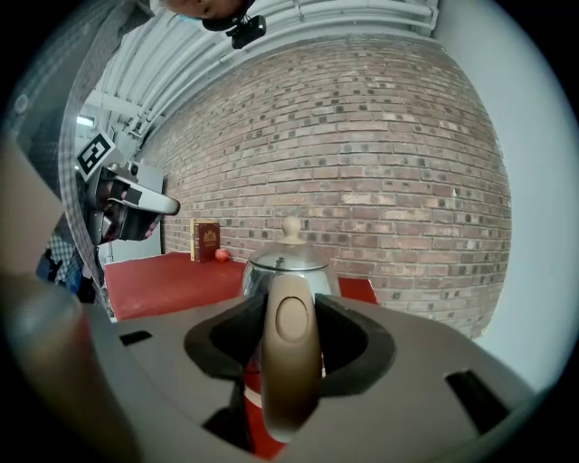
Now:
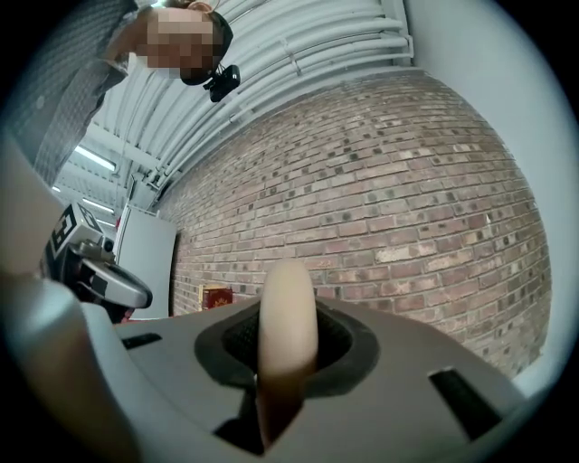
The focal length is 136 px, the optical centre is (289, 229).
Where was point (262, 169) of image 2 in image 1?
[250, 112]
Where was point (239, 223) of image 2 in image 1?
[225, 164]
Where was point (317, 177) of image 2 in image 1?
[302, 124]
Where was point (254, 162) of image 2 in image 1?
[243, 104]
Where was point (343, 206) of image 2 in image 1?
[321, 152]
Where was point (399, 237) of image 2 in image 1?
[364, 185]
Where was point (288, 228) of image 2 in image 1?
[270, 168]
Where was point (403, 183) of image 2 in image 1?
[379, 140]
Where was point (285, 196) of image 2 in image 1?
[270, 139]
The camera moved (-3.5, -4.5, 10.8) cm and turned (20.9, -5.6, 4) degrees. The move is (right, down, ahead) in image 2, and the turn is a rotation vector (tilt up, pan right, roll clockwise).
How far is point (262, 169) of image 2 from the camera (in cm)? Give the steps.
Match in image 1: (250, 112)
Lens distortion: too large to triangulate
Depth ≈ 84.0 cm
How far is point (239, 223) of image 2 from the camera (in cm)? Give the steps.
Match in image 1: (225, 164)
Lens distortion: too large to triangulate
Depth ≈ 80.1 cm
